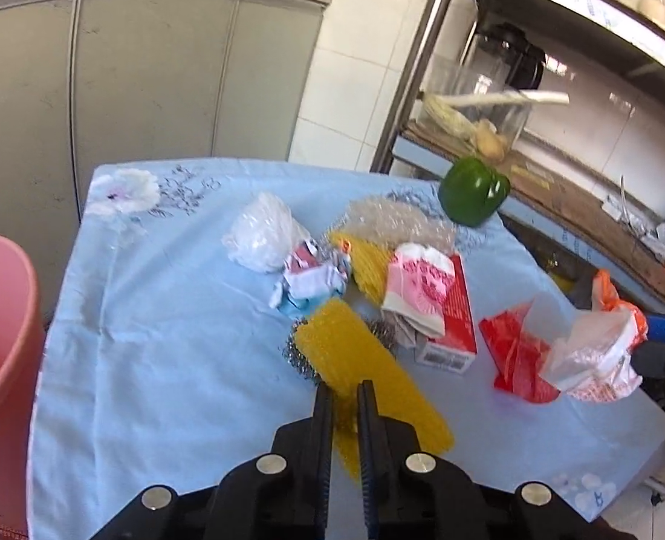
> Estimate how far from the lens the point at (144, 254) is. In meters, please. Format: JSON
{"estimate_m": 0.274}
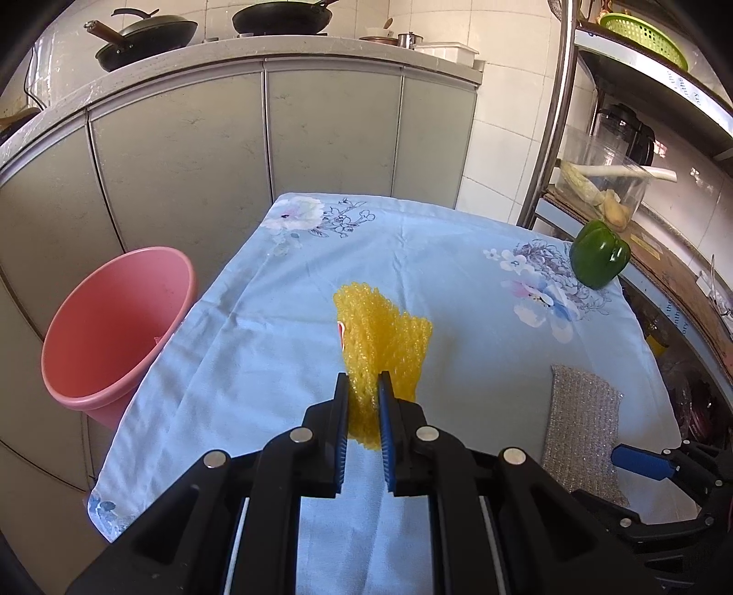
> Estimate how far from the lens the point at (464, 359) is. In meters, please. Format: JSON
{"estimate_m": 0.210}
